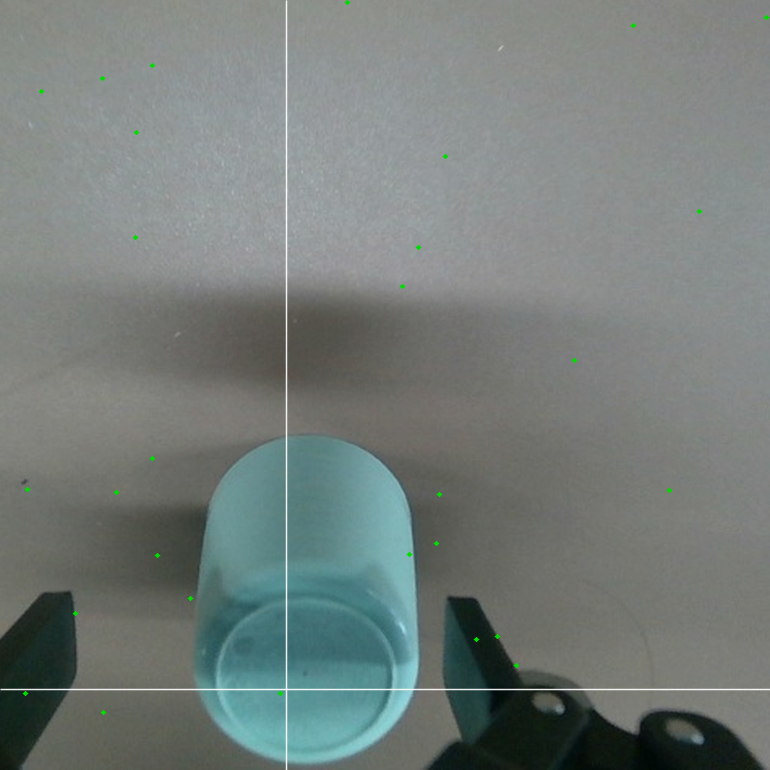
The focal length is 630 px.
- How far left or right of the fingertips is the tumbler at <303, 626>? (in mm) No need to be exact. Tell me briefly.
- Close to 10 millimetres right.
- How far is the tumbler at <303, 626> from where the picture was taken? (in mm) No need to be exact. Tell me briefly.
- Somewhere near 146 millimetres.
